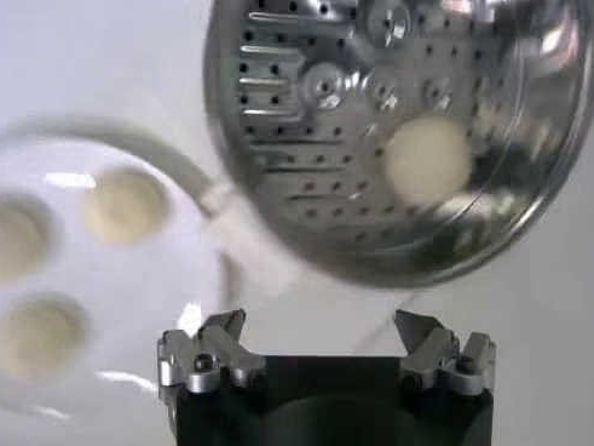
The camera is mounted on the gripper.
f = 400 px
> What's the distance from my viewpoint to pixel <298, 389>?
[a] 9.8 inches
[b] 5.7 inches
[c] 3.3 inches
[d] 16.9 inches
[b]
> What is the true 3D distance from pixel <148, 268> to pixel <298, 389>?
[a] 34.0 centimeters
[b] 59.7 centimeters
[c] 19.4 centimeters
[a]
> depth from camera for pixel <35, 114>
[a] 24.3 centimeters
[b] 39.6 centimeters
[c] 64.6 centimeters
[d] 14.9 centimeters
[b]
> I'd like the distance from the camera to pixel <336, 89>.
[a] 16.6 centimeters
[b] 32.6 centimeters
[b]
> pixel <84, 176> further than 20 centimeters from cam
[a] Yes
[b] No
[a]
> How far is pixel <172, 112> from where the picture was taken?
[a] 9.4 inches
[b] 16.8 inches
[b]
